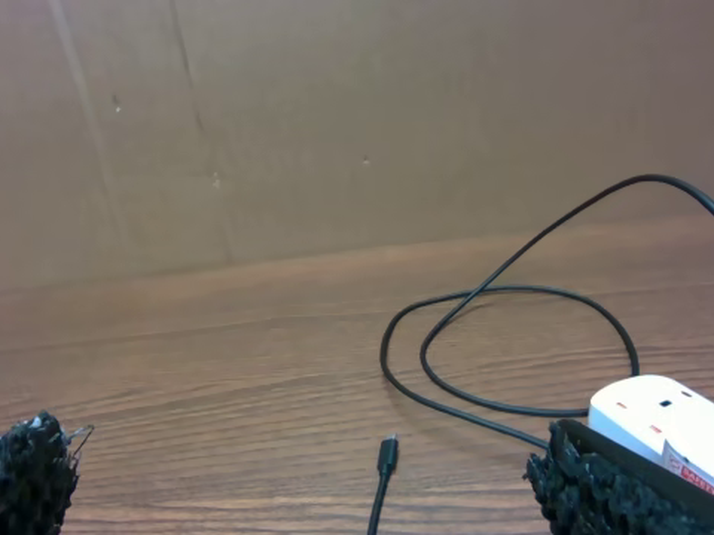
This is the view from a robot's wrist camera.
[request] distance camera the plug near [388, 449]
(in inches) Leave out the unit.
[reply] 12.7
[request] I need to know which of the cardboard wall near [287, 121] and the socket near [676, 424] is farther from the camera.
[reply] cardboard wall
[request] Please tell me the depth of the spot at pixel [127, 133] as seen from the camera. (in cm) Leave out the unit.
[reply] 58.3
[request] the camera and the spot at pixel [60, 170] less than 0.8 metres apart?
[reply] Yes.
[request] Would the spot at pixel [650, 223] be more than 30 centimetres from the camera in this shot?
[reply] Yes.
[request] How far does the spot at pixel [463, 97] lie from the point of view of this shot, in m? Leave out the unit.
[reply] 0.572
